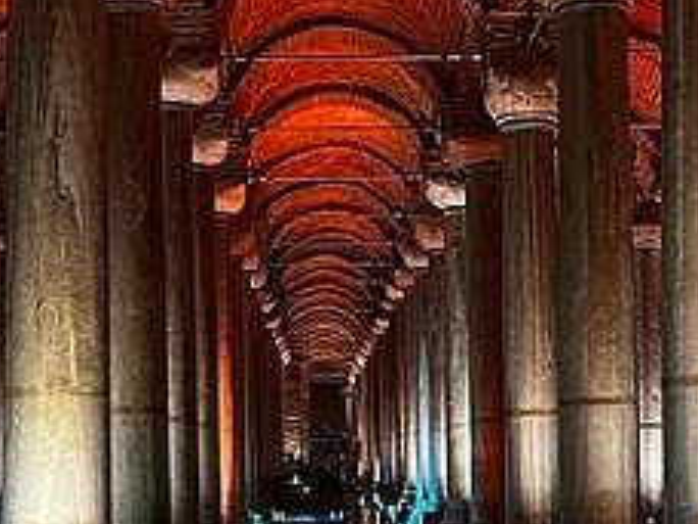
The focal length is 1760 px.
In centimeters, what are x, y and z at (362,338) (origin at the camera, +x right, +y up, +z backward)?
(52, -293, -6707)

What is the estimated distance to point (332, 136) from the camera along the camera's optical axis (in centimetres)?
3503

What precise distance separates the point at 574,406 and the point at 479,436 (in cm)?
780

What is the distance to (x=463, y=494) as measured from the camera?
2562 centimetres

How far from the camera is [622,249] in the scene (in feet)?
43.2

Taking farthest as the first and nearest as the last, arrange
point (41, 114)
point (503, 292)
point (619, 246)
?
point (503, 292) > point (619, 246) > point (41, 114)

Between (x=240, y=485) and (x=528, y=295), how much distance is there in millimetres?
13726

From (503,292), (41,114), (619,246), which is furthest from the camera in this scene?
(503,292)

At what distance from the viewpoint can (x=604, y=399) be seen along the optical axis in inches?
536

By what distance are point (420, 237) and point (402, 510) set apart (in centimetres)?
694

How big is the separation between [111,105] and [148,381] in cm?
210

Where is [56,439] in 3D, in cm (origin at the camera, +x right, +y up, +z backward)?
(-168, -102, -1004)

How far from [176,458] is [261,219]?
20.2 m

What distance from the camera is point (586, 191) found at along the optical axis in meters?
13.3

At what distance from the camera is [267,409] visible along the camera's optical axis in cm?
4624

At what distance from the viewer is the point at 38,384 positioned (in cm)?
1005

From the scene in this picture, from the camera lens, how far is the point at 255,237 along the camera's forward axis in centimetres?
3663

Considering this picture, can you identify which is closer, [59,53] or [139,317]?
[59,53]

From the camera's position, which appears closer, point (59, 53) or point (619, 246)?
point (59, 53)

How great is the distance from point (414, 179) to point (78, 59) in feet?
78.7

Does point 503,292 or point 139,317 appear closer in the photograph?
point 139,317

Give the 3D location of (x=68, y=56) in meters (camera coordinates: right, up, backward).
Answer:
(-1.65, 1.20, -10.39)

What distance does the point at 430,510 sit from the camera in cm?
3184
